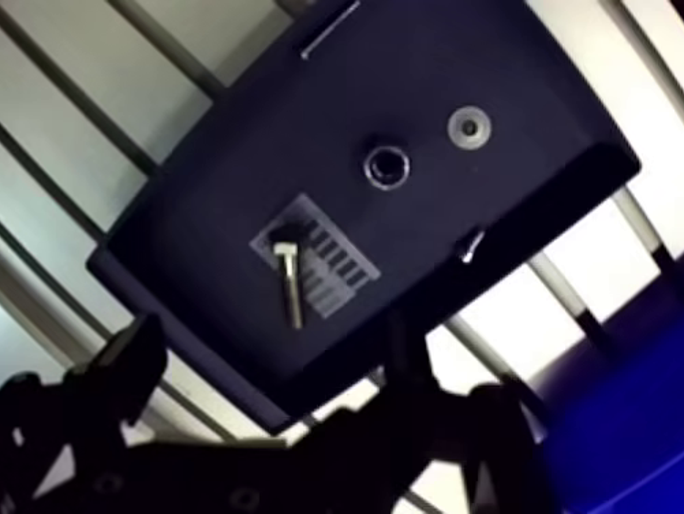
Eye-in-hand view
Q1. Let me know the depth of the spot at pixel 665,330.
A1. The distance from the camera to the spot at pixel 665,330 comes out to 230 mm.

Q2. Tell me if the spot at pixel 335,298 is beyond 100 mm from the camera. Reply YES or NO.
A2. YES

Q3. Is the spot at pixel 490,148 nearer the camera than the spot at pixel 109,179 is? Reply YES or NO.
A3. YES

